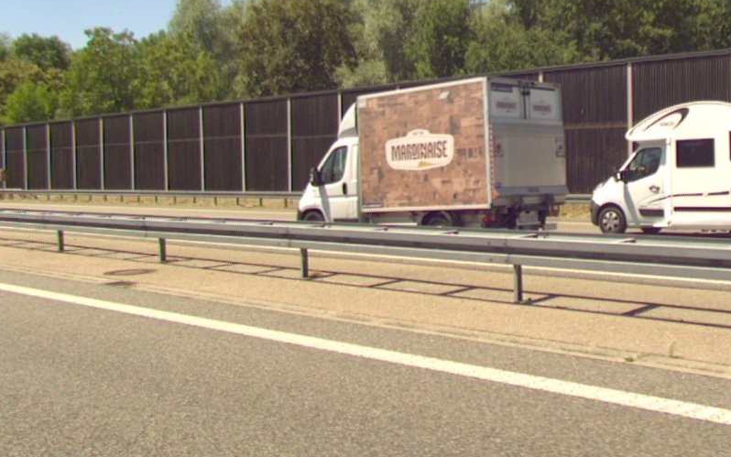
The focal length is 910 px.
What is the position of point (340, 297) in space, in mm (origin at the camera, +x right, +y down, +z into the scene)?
(-282, 832, 11723)

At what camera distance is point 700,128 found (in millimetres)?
13837

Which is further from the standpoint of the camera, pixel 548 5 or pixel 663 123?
pixel 548 5

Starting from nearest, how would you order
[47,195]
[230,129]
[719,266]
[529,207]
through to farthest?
[719,266], [529,207], [230,129], [47,195]

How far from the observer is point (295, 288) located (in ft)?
41.7

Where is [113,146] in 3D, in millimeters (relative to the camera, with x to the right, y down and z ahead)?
(-15777, -5100, 60119)

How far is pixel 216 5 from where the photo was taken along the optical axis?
76715mm

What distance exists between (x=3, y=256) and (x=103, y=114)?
4598 cm

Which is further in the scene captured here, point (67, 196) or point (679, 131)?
point (67, 196)

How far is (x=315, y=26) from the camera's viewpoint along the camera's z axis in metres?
47.4

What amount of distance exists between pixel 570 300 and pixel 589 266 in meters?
1.31

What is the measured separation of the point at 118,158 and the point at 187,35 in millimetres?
20983

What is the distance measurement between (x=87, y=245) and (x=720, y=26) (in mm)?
34317

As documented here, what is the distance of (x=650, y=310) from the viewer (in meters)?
9.58

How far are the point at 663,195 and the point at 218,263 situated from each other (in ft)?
25.6

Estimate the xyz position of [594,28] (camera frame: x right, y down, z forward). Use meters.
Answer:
(10.82, -9.19, 41.89)

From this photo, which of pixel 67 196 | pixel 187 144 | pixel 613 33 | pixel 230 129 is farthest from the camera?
pixel 67 196

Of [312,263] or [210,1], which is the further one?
[210,1]

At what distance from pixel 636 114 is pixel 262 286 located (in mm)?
5788

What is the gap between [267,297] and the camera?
38.4 ft

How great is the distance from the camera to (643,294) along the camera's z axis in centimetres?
1064

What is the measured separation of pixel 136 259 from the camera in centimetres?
1783

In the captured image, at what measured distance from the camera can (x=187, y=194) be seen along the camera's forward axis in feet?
177
